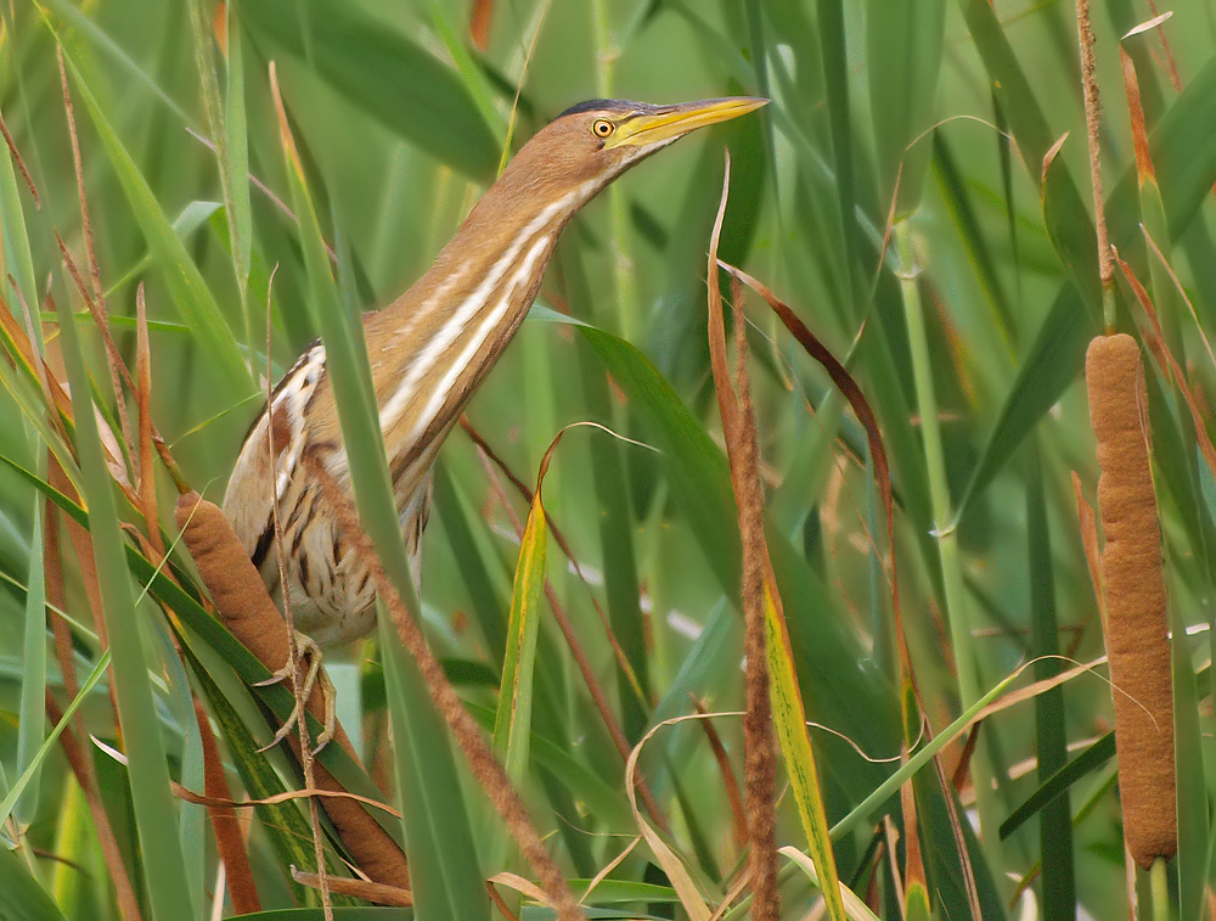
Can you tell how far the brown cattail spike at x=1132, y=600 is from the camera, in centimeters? 54.4 cm
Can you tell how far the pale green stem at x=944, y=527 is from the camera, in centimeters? 69.4 cm
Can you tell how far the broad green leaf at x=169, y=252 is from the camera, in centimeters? 66.5 cm
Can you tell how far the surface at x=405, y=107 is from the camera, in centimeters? 74.7 cm
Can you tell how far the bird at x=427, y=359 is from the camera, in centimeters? 79.0 cm
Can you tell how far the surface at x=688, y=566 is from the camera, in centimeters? 90.4 cm
